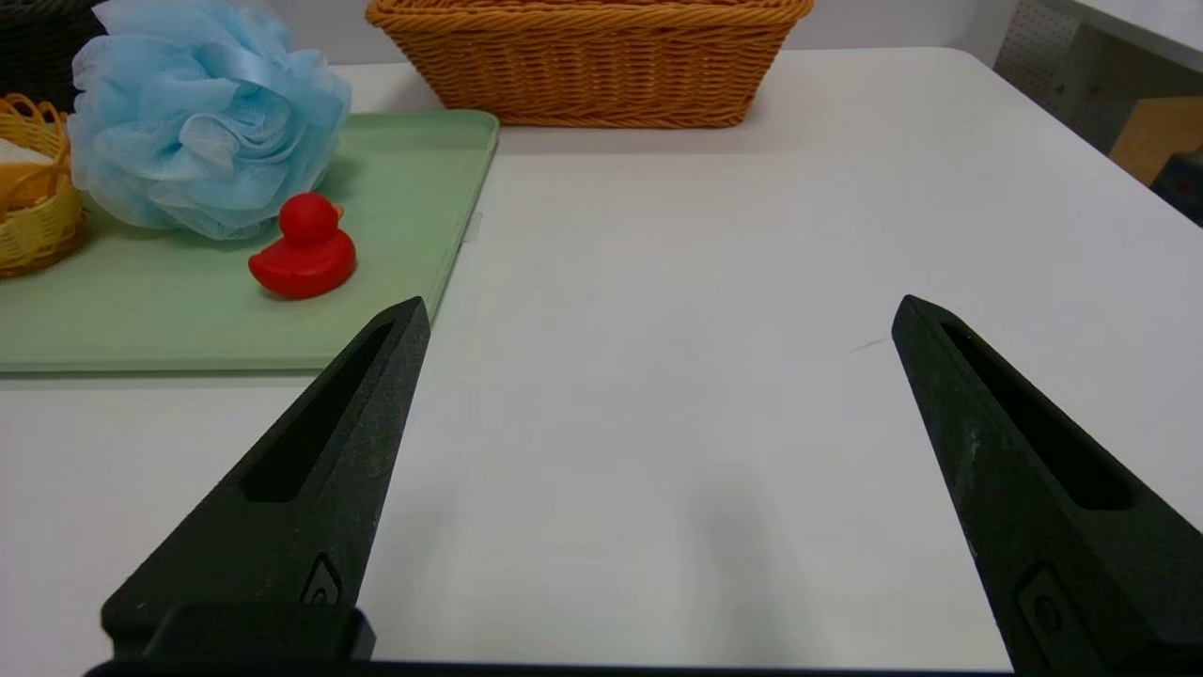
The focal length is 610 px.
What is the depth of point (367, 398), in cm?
8.9
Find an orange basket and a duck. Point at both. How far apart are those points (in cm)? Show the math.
Orange basket: at (587, 60), depth: about 40.3 cm
Duck: at (302, 252), depth: about 29.7 cm
Difference across the image: about 19.8 cm
Depth difference = 40.3 - 29.7 = 10.6 cm
Total distance = sqrt(difference across the image^2 + depth difference^2) = sqrt(19.8^2 + 10.6^2) = 22.5 cm
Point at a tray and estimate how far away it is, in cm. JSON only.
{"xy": [187, 330], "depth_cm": 29.1}
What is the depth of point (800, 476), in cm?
21.8
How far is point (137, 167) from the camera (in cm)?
29.3
